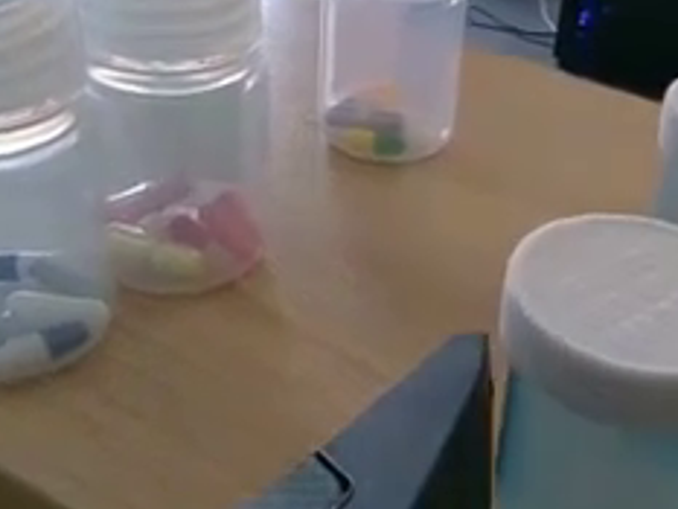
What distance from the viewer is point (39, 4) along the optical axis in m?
0.139

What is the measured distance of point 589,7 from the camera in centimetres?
267.7

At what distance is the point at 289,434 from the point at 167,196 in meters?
0.049

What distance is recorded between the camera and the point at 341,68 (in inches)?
8.89

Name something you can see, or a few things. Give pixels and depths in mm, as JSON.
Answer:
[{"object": "light blue medicine bottle", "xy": [612, 446], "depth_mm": 81}]

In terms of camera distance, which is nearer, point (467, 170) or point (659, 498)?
point (659, 498)

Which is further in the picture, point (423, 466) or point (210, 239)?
point (210, 239)

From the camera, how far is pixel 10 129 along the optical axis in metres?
0.142

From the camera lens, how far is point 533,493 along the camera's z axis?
0.296ft

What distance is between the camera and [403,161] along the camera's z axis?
0.232 metres

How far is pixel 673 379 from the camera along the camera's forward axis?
0.249 ft

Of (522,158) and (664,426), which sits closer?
(664,426)

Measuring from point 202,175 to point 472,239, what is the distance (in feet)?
0.209

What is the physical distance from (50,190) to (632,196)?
137mm

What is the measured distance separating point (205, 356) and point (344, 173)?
73 mm

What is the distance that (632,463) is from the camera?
0.082m

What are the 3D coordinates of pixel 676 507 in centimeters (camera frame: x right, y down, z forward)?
(3.2, 2.4, 8.7)

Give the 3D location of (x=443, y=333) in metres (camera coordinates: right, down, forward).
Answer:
(0.021, 0.015, 0.183)
